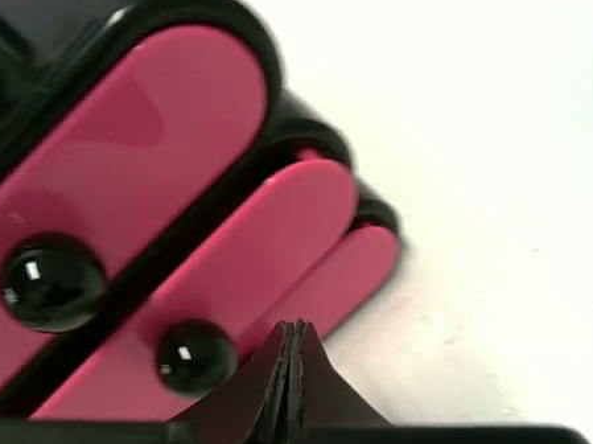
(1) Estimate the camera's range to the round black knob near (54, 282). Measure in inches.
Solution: Approx. 5.9 inches.
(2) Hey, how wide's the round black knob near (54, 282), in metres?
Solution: Approx. 0.028 metres.
